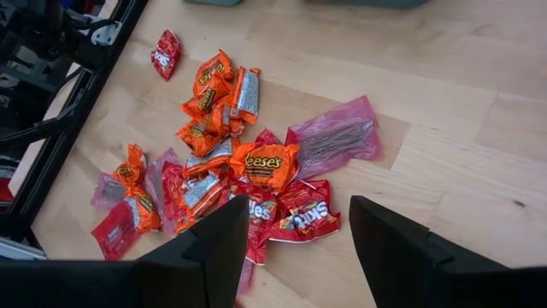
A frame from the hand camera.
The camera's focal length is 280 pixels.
Query: In the wrist-mounted camera's picture, how far above or below the tool's aim does the red packet at pixel (114, 233) appear, in cm?
Result: It's 19.3 centimeters down.
Query: Gripper fingertips — closer to the orange packet at pixel (130, 171) or the pinkish-mauve wrapper at pixel (352, 115)?
Result: Should be the pinkish-mauve wrapper.
Query: Which way should I jog the tool to line it up with the red packet at pixel (114, 233), left or right?
Result: Left, as far as I can tell.
